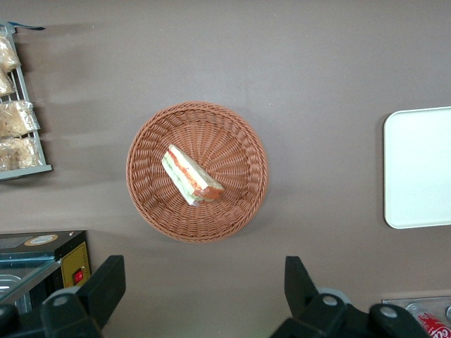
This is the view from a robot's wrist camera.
Guess how far the tray is from the lens. [cm] Number only.
60.7
how wide would u say the basket is
[cm] Number only.
29.2
what depth is the basket at
[cm] Number only.
59.4
